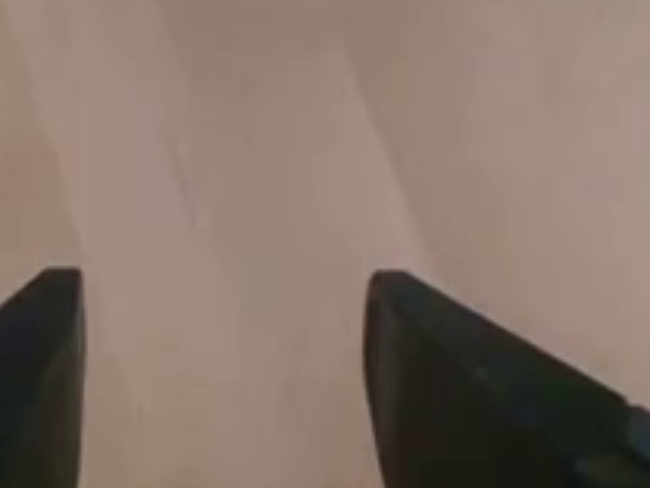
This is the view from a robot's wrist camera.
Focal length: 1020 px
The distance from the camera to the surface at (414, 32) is 29.8 cm.
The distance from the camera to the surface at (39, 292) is 9.3 cm.
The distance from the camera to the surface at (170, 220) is 29.9 cm.
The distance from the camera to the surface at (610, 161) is 28.9 cm.
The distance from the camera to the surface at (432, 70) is 29.6 cm.
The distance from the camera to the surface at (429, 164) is 29.3 cm.
